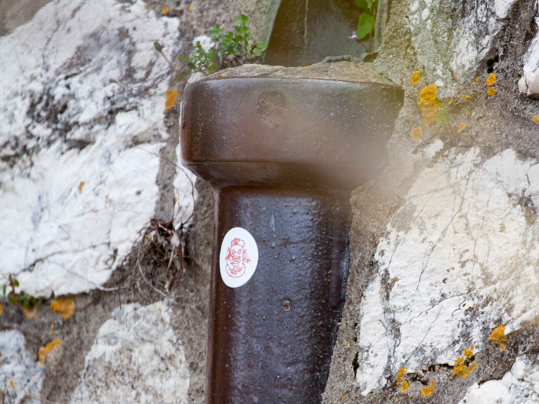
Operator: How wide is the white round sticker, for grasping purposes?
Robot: Approximately 3.3 centimeters
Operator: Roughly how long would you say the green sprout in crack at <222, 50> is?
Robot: Approximately 9.9 centimeters
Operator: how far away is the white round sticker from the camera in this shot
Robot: Approximately 51.0 centimeters
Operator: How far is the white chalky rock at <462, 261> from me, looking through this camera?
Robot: Approximately 50.2 centimeters
